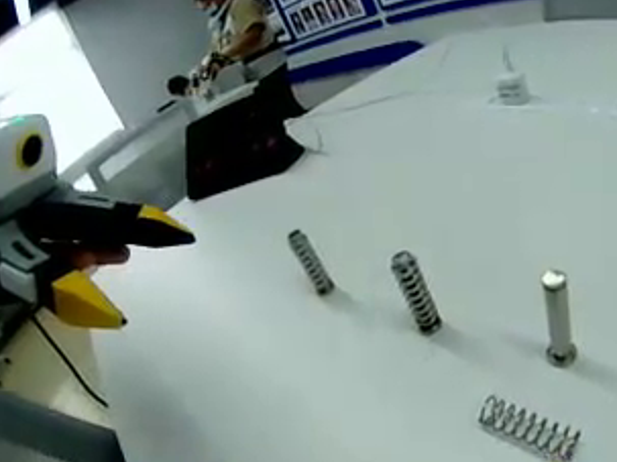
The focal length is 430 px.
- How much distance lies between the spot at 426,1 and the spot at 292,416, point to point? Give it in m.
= 2.76
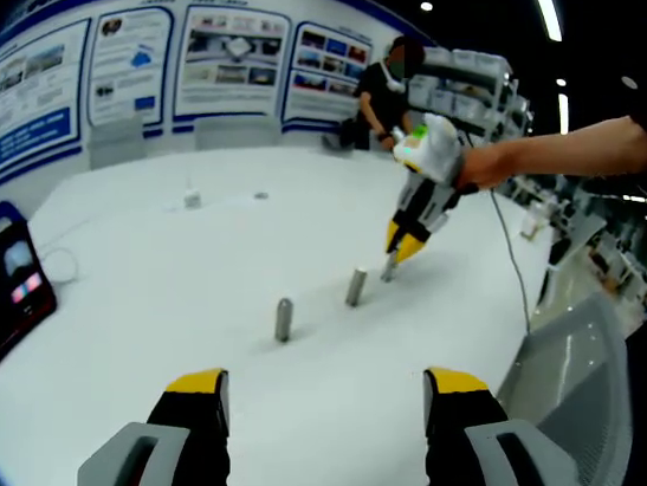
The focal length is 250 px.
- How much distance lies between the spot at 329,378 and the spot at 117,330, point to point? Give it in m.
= 0.25
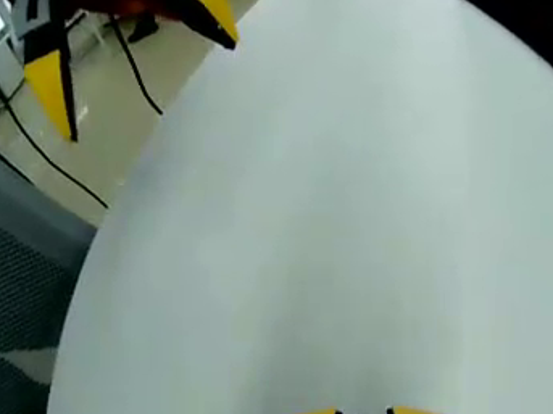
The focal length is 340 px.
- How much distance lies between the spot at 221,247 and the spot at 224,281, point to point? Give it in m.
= 0.02
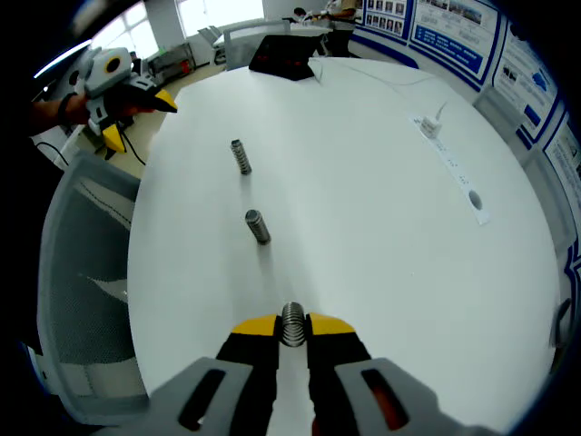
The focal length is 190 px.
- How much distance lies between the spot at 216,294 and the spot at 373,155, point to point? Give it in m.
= 0.29
